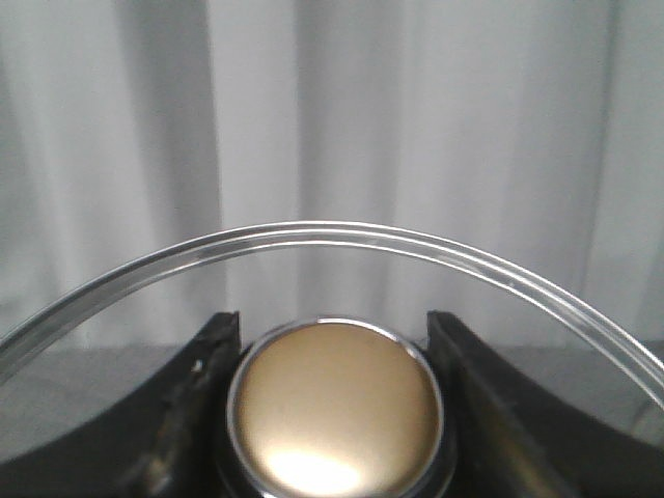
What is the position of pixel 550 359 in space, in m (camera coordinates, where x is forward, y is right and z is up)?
(0.540, 0.228, -0.137)

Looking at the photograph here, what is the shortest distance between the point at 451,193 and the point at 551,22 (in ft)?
0.53

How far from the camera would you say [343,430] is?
7.8 centimetres

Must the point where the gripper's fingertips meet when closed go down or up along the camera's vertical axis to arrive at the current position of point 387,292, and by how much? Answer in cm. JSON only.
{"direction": "down", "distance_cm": 3.6}

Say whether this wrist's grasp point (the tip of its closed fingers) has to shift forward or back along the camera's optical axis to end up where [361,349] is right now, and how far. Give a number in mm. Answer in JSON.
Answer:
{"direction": "back", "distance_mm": 28}

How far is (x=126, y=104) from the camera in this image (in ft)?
1.44

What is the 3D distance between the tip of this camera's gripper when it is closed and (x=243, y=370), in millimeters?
36

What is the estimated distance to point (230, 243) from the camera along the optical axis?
0.821ft

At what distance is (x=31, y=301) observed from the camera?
55.8 cm

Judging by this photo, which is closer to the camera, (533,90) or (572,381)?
(533,90)

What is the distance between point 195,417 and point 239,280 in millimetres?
469

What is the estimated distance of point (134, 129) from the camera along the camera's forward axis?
0.45 meters

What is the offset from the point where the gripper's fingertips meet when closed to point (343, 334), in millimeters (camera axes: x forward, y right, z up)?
(-26, 2, 14)

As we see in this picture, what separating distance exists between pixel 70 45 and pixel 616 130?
484 millimetres

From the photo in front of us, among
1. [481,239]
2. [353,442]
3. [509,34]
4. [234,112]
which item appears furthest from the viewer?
[481,239]

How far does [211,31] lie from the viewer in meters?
0.42

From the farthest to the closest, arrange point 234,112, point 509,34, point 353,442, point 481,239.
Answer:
point 481,239 > point 234,112 > point 509,34 > point 353,442

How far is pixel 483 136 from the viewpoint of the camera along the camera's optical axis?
45.3 centimetres

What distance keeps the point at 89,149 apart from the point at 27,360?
0.34m

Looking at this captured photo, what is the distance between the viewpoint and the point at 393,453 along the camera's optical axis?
0.07 metres

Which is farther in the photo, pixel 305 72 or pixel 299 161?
pixel 299 161

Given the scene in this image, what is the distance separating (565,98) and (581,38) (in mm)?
47

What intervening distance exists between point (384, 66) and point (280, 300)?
25.9 cm

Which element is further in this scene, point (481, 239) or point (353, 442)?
point (481, 239)

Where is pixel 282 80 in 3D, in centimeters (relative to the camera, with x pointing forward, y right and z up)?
(42.7, -4.2, 12.3)

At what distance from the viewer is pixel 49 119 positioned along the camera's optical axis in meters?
0.46

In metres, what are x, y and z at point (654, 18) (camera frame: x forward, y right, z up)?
(0.429, 0.268, 0.175)
